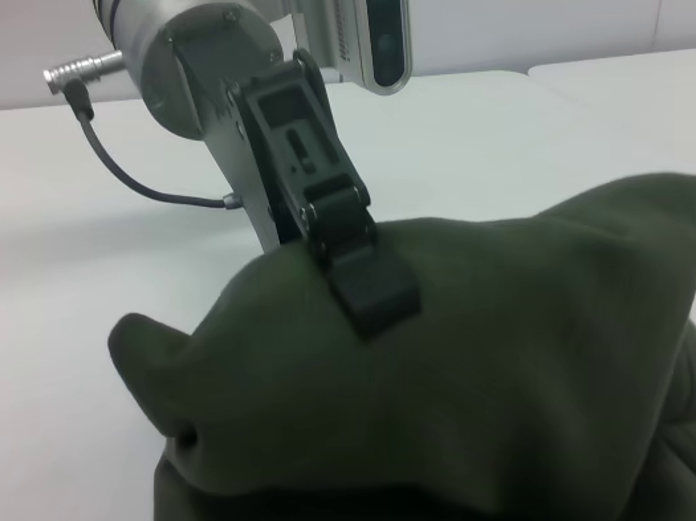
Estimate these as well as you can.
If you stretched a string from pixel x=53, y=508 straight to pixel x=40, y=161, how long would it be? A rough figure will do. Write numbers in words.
forty-one centimetres
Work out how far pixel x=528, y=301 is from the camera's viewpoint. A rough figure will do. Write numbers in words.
twenty-six centimetres
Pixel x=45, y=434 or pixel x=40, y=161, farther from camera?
pixel x=40, y=161
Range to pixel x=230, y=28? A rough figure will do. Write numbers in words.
thirty-four centimetres
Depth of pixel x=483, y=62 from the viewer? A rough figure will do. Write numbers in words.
ninety-three centimetres
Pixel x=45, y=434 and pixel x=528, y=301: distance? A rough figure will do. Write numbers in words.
twenty-four centimetres
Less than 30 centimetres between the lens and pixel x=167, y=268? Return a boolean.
false
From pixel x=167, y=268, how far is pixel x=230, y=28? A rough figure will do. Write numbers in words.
twenty-one centimetres
